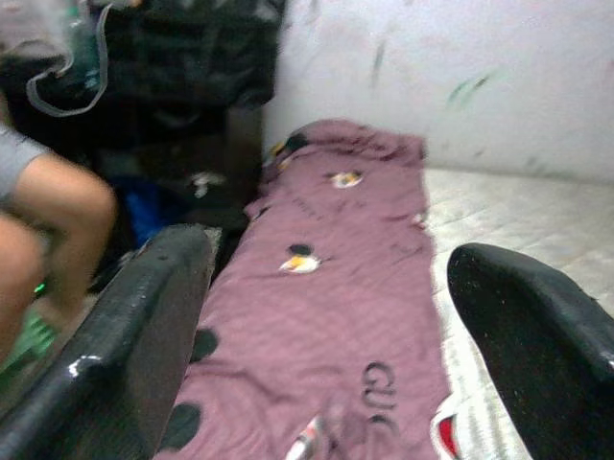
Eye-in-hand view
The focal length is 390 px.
Of the spot at pixel 337,175 and the spot at pixel 313,272, the one nearer the lens is the spot at pixel 313,272.
The spot at pixel 28,50 sits deeper in the scene than the spot at pixel 388,225, by 0.232 m.
The spot at pixel 483,444 appears at a camera distance of 0.491 m.
A string stretched from the spot at pixel 592,304 to the spot at pixel 388,225 would measure 0.901 m.
The range from the camera to the spot at pixel 259,286 is 0.758 m.
The straight-line distance between the spot at pixel 483,444 and the spot at pixel 259,286 is 0.444 m.
